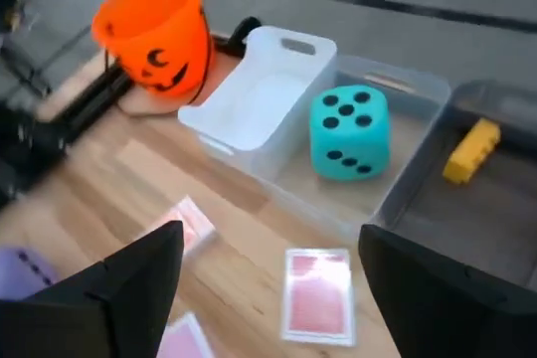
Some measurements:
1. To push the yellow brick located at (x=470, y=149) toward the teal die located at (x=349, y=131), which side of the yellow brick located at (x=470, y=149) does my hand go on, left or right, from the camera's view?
right
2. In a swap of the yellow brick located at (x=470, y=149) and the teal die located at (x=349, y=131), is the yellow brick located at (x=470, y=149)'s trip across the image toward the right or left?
left
